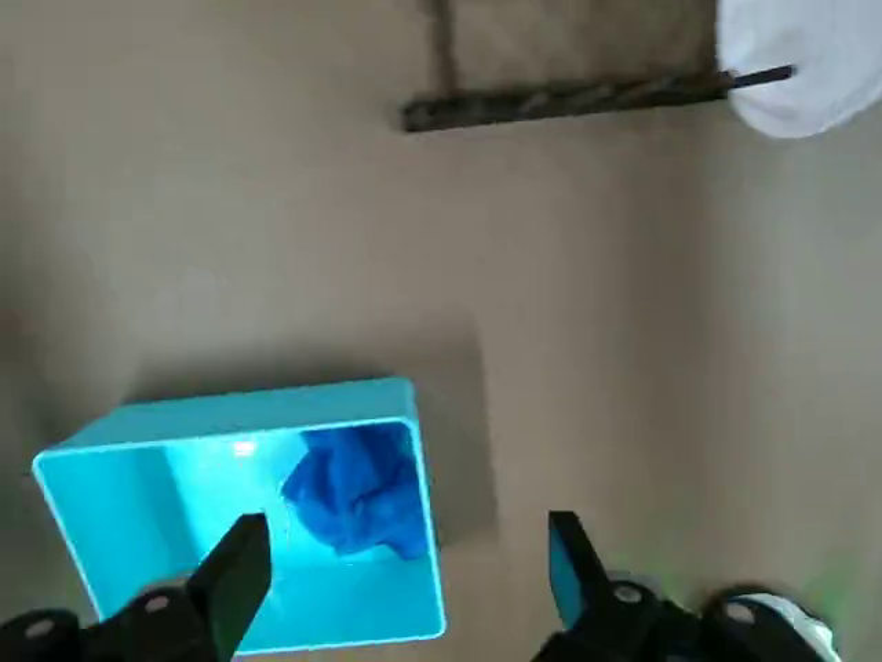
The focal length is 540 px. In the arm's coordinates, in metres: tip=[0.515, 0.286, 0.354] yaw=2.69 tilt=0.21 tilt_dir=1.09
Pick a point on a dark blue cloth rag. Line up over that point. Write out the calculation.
Dark blue cloth rag: at (353, 488)
Where the gripper would land: (436, 269)
Gap right in the picture ≈ -0.079 m
Gap up in the picture ≈ -0.192 m
Picture right, in the arm's axes = (cos(yaw), sin(yaw)) = (cos(2.69), sin(2.69)) = (-0.900, 0.436)
Picture up, in the arm's axes = (-sin(yaw), cos(yaw)) = (-0.436, -0.900)
Move = gap right × picture right + gap up × picture up = -0.079 × (-0.900, 0.436) + (-0.192) × (-0.436, -0.900) = (0.155, 0.138) m
New position = tip + move = (0.515, 0.286) + (0.155, 0.138) = (0.670, 0.424) m
Distance to move = √(0.155² + 0.138²) = 0.208 m
Lined up before moving (within 0.02 m)? 0.208 ≥ 0.02, so no
